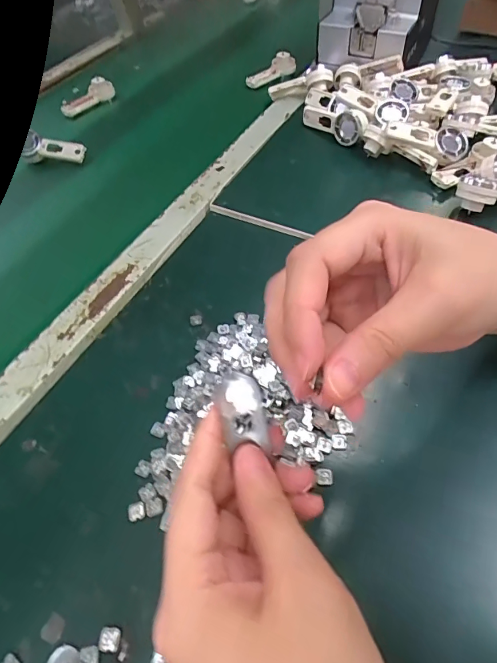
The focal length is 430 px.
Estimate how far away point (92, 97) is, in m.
0.667
